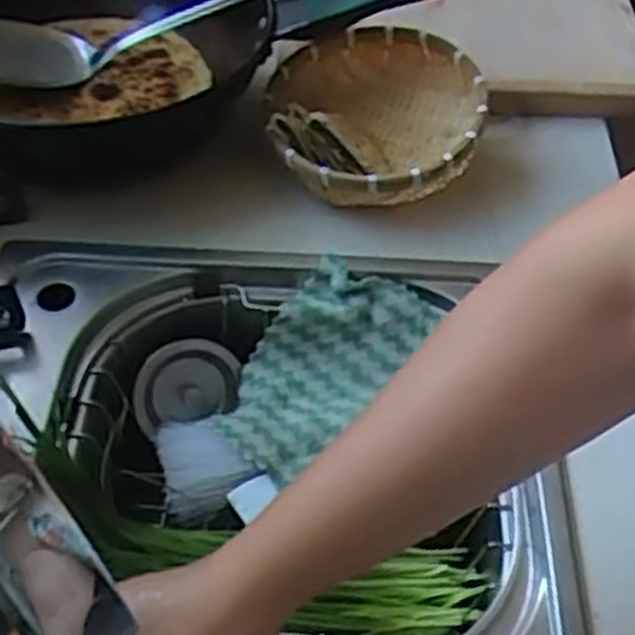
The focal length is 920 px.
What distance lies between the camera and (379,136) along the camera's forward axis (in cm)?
74.8

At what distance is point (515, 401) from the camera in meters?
0.376

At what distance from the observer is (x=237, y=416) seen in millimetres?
641

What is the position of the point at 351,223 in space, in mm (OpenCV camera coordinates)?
(26, -72, 697)

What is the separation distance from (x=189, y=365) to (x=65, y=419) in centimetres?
11.3

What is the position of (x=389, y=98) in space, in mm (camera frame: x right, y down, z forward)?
(60, -184, 766)

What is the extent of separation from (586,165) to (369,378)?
0.294 metres

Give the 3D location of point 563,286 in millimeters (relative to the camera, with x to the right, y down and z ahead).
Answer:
(98, -12, 364)

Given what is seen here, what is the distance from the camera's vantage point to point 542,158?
0.773m

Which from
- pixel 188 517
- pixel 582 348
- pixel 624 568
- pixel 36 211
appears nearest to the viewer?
pixel 582 348

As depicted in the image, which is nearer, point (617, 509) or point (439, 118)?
point (617, 509)

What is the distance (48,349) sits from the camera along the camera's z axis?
637mm

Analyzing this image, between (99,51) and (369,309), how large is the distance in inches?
13.75

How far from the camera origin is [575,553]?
1.744 ft

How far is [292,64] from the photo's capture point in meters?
0.749

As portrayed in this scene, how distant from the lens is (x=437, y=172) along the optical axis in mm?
672

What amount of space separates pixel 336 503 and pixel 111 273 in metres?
0.340

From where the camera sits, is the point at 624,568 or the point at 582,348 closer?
the point at 582,348

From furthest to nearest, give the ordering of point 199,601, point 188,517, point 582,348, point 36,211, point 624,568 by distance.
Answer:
point 36,211, point 188,517, point 624,568, point 199,601, point 582,348

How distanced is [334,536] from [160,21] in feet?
1.849

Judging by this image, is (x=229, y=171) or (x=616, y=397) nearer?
(x=616, y=397)

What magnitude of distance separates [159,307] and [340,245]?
141 mm

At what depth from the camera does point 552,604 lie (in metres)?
0.518
